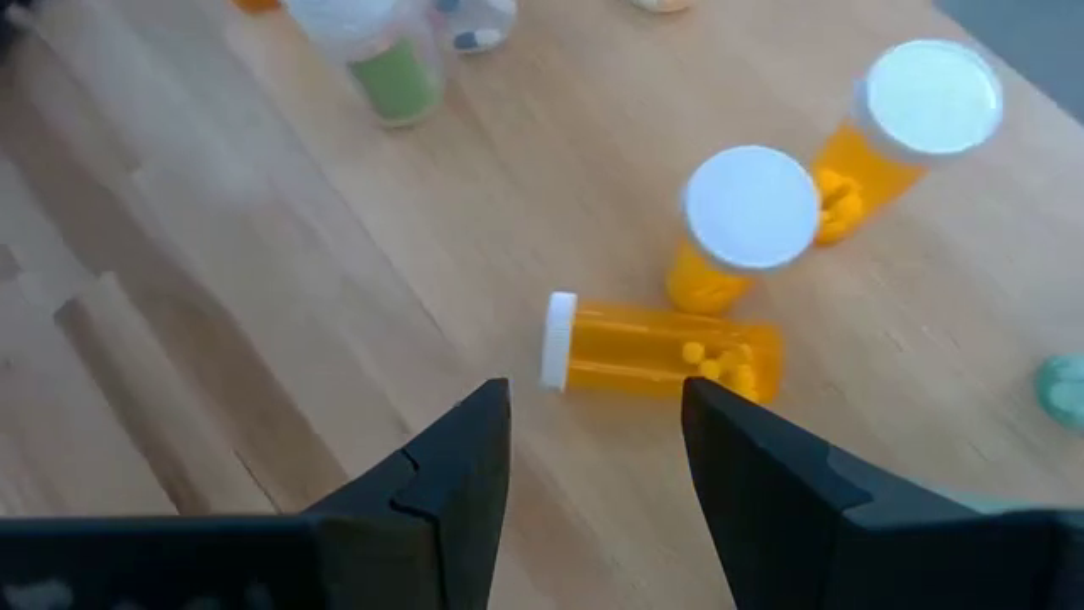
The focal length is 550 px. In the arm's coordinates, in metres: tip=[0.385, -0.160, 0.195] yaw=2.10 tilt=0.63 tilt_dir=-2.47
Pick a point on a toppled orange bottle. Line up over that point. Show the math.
Toppled orange bottle: at (659, 354)
Spot straight below the gripper: (607, 416)
Gap right in the image: about 0.014 m
Gap up in the image: about 0.015 m
Image right, in the arm's axes = (cos(yaw), sin(yaw)) = (cos(2.10), sin(2.10)) = (-0.505, 0.863)
Image up, in the arm's axes = (-sin(yaw), cos(yaw)) = (-0.863, -0.505)
Move = gap right * image right + gap up * image up = 0.014 * (-0.505, 0.863) + 0.015 * (-0.863, -0.505) = (-0.020, 0.005) m
Goal = tip + move = (0.385, -0.160) + (-0.020, 0.005) = (0.365, -0.155) m
Length of the move = sqrt((-0.020)^2 + 0.005^2) = 0.021 m
Lined up before the move (within 0.02 m)? 0.021 >= 0.02, so no
